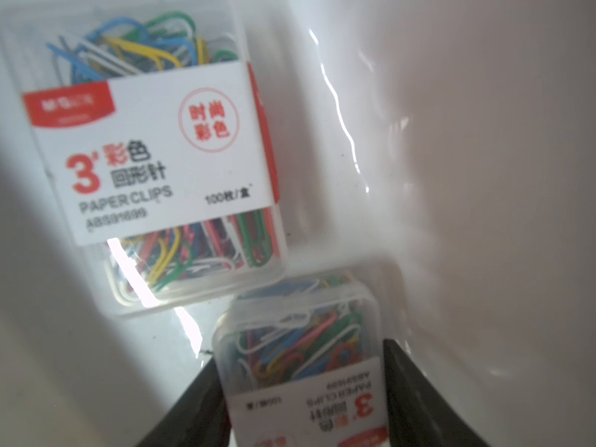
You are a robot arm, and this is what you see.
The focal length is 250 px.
Operator: Estimate the real-world distance between the surface at (219, 431) and the surface at (218, 273). Give it in centimeters.
Robot: About 4.7 cm
Operator: Which is farther away in this picture, the surface at (477, 429) or the surface at (263, 223)?
Robot: The surface at (477, 429)
Operator: For this image, determine the depth of the surface at (215, 187). Give it in centimeters.
Robot: About 6.5 cm
Operator: From where this photo was taken, how far away is the surface at (190, 121), in centimeters?
Robot: About 6.1 cm
Operator: Between the surface at (218, 273) and the surface at (399, 329), which is nearer the lens?
Robot: The surface at (218, 273)
Operator: Depth estimate for the surface at (219, 431), please. Give it in centimeters.
Robot: About 7.9 cm
Operator: Tell me how far it is between the surface at (190, 121) and the surface at (477, 429). Give it in centimeters.
Robot: About 18.1 cm
